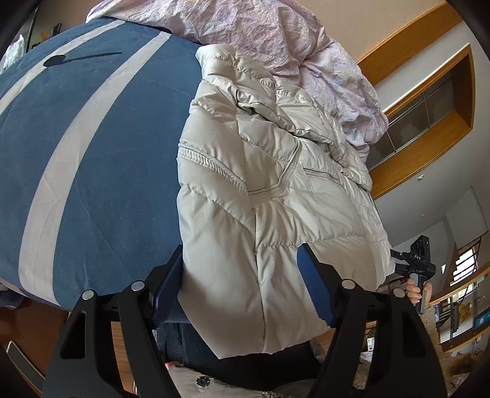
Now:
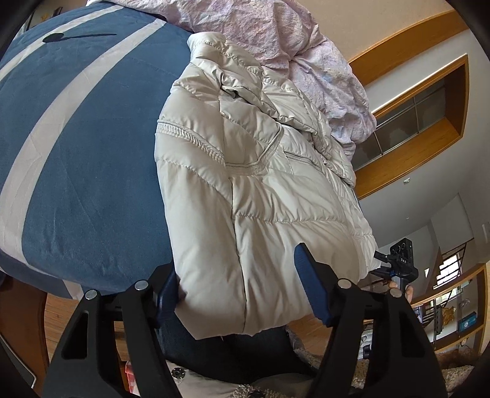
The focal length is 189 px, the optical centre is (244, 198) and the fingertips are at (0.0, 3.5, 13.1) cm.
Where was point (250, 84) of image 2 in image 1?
[264, 98]
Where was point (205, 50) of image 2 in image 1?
[217, 65]
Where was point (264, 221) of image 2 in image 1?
[287, 246]
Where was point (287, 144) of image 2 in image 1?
[305, 160]
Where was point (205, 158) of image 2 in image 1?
[230, 191]
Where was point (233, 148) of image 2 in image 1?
[254, 174]
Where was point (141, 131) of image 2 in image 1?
[161, 162]
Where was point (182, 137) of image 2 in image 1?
[207, 166]
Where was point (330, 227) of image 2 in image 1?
[349, 244]
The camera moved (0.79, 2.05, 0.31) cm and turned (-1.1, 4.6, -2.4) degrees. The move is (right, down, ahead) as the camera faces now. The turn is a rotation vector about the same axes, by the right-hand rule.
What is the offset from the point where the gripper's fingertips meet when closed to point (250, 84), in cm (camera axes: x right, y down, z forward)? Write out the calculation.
Same point in image 1: (264, 98)
Lens distortion: too large to triangulate
Depth by eye ≈ 23.2 cm
Right of the camera ≈ 0.8 cm
Down from the camera ≈ -16.2 cm
Offset = (right, down, depth) - fingertips = (0.8, -16.2, 23.2) - (0.0, 3.5, 13.1) = (0.8, -19.7, 10.1) cm
If I closed now, would that point be between the fingertips? no
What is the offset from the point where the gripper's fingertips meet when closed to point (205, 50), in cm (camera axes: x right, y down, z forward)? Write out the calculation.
Same point in image 1: (217, 65)
Lens distortion: too large to triangulate
Depth by eye ≈ 20.2 cm
Right of the camera ≈ -5.5 cm
Down from the camera ≈ -21.0 cm
Offset = (right, down, depth) - fingertips = (-5.5, -21.0, 20.2) - (0.0, 3.5, 13.1) = (-5.5, -24.5, 7.1) cm
If I closed now, would that point be between the fingertips? no
